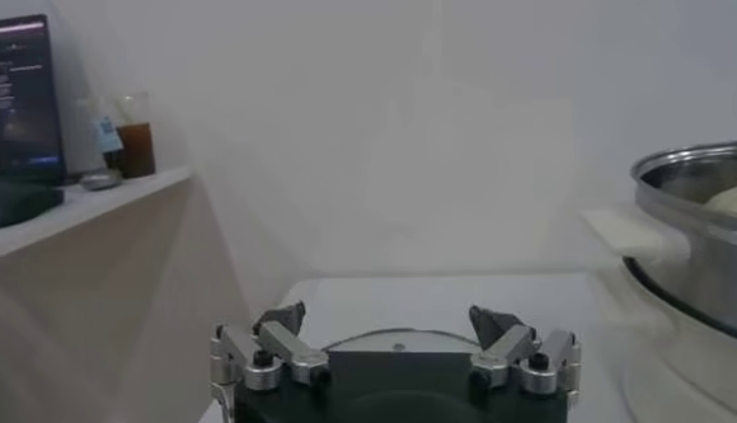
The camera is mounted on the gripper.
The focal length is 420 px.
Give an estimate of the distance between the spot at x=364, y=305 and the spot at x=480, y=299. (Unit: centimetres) 16.3 cm
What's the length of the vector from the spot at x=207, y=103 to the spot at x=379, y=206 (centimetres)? 31.5 cm
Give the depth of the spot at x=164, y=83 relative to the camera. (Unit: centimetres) 66.2 cm
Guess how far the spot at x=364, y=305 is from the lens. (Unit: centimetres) 59.6 cm
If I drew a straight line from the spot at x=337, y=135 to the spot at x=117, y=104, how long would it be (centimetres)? 33.4 cm
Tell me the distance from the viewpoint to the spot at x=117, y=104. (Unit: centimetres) 62.8 cm
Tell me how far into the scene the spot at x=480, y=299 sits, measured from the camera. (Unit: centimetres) 57.2 cm
